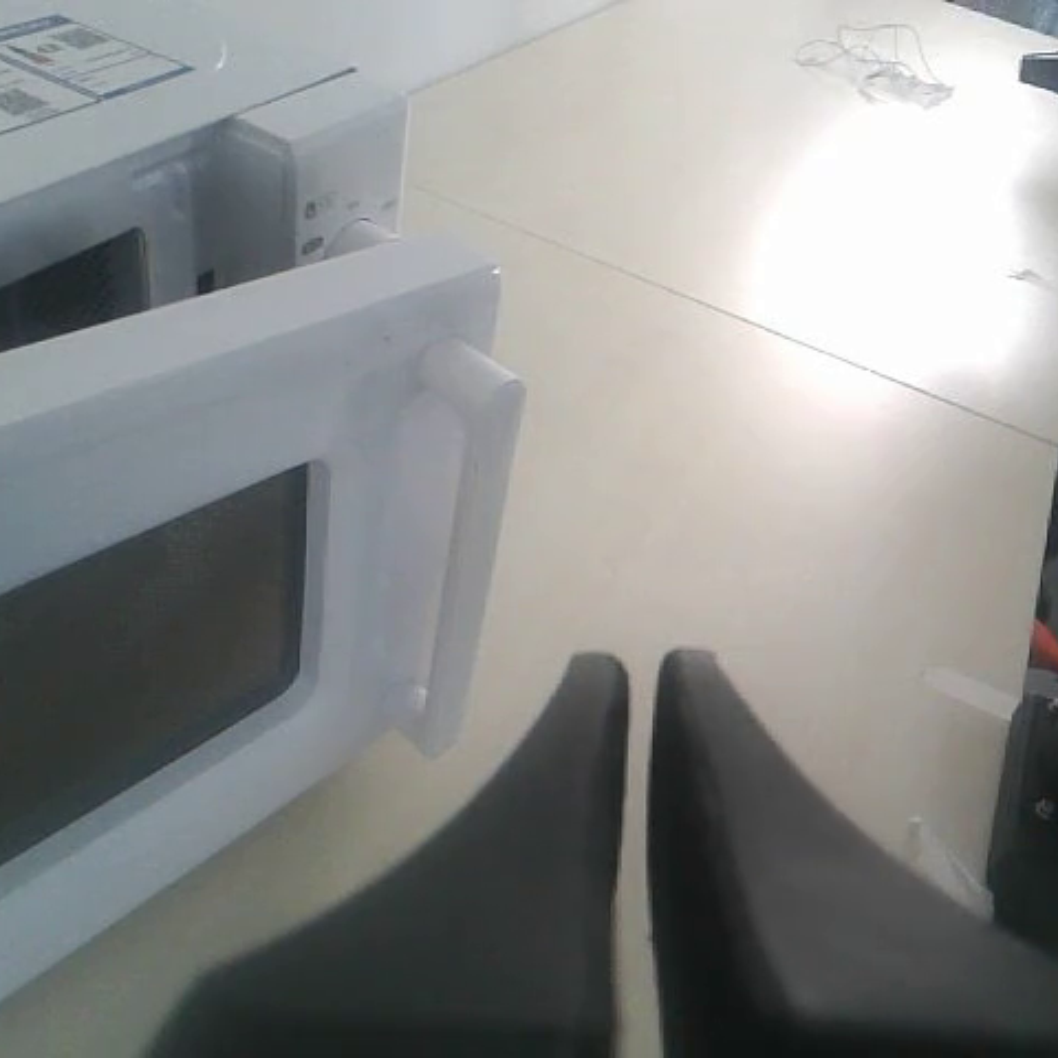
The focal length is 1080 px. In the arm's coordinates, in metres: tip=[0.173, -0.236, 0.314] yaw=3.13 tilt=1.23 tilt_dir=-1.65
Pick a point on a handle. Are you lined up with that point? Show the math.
Handle: pixel (479, 508)
Spot straight below the gripper: below the image
Error right in the image ≈ -0.036 m
Error up in the image ≈ 0.215 m
Image right, in the arm's axes = (cos(yaw), sin(yaw)) = (cos(3.13), sin(3.13)) = (-1.000, 0.012)
Image up, in the arm's axes = (-sin(yaw), cos(yaw)) = (-0.012, -1.000)
Move = error right × image right + error up × image up = -0.036 × (-1.000, 0.012) + 0.215 × (-0.012, -1.000) = (0.033, -0.215) m
Goal = tip + move = (0.173, -0.236) + (0.033, -0.215) = (0.206, -0.451) m
Length of the move = √(0.033² + (-0.215)²) = 0.218 m
Lined up (within 0.02 m)? 0.218 ≥ 0.02, so no
